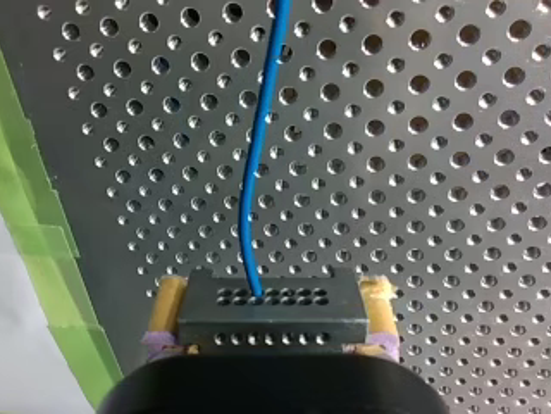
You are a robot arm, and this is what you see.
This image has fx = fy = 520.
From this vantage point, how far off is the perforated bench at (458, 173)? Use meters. 0.262 m.
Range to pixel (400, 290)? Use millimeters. 312 mm.
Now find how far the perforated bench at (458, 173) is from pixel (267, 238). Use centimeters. 11.0 cm.
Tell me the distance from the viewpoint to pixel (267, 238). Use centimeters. 30.3 cm.
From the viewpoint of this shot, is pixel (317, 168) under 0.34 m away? Yep.
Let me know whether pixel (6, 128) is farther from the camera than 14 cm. Yep.
